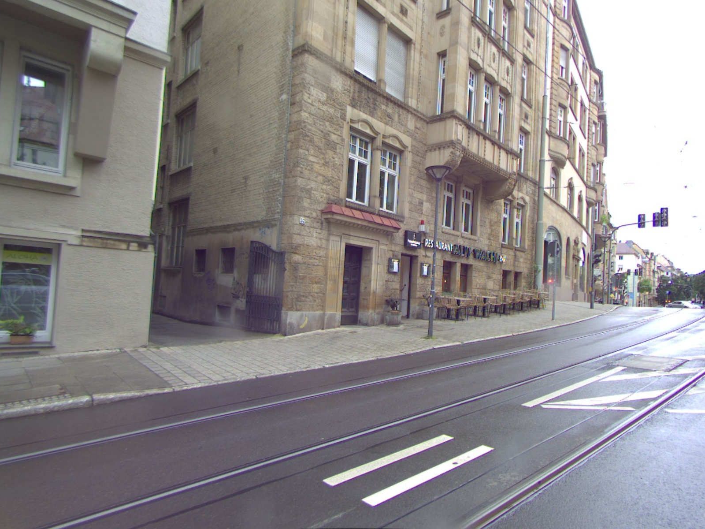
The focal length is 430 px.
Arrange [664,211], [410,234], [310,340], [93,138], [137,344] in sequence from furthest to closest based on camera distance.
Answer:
[664,211], [410,234], [310,340], [137,344], [93,138]

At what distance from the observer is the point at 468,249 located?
17.4 metres

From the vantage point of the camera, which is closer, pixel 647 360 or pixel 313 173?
pixel 647 360

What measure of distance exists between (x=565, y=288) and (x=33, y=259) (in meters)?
28.9

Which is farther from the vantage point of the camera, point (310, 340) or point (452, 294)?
point (452, 294)

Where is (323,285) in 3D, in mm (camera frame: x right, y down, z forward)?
(-779, 554, 11606)

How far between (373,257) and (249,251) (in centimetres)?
365

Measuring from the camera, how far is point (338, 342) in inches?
382

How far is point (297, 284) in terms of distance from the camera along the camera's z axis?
430 inches

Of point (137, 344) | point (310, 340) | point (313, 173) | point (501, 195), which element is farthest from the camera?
point (501, 195)

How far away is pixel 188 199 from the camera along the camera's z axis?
15.7m

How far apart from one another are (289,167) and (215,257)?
4.40 meters

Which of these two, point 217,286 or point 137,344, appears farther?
point 217,286

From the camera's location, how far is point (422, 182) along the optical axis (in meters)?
15.0

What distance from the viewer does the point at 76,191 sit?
7.79 m

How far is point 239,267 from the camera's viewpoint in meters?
12.4

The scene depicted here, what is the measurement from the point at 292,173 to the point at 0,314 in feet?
21.0

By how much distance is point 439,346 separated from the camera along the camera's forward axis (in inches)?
385

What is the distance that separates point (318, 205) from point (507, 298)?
9.53 metres

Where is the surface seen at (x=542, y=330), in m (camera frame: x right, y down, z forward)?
(5.53, 1.85, 12.55)

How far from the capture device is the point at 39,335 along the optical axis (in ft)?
25.2

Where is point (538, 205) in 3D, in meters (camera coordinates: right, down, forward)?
(9.47, -2.87, 22.02)

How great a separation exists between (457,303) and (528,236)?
9.64 meters
